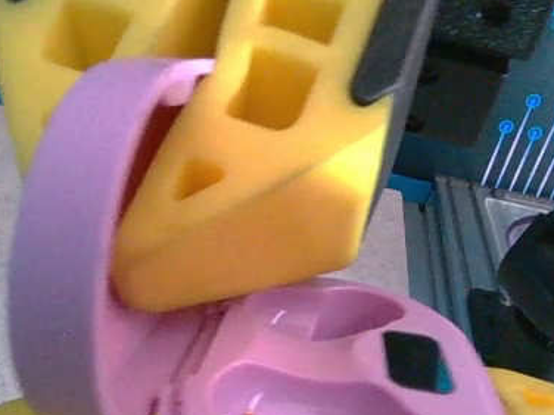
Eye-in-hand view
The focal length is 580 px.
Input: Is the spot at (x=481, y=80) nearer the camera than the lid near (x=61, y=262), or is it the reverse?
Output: the lid near (x=61, y=262)
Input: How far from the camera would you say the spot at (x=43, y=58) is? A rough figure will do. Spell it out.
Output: three inches
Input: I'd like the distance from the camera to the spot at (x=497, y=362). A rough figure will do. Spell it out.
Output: eighteen inches
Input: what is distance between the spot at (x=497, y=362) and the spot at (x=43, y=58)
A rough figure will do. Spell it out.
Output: eighteen inches
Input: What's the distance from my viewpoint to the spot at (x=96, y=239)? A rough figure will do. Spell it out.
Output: two inches
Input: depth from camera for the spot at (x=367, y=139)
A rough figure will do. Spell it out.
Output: three inches
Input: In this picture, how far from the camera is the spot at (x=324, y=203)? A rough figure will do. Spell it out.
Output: three inches
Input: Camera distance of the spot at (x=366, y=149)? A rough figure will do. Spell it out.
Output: three inches
